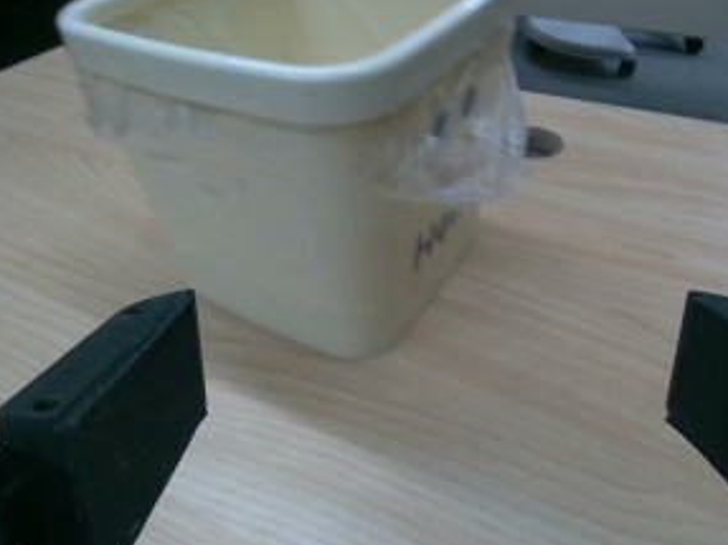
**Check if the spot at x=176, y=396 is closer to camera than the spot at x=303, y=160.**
Yep.

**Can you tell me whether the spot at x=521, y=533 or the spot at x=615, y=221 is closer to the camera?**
The spot at x=521, y=533.

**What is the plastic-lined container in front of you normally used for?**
Holding trash

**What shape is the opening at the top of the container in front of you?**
Rectangular with rounded corners

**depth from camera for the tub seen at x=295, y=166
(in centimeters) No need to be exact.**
20 centimeters.

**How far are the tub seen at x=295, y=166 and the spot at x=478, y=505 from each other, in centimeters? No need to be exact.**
15 centimeters.

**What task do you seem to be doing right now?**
You seem to be approaching a cream bin on a table with your gripper open, perhaps to drop something in it or move it.

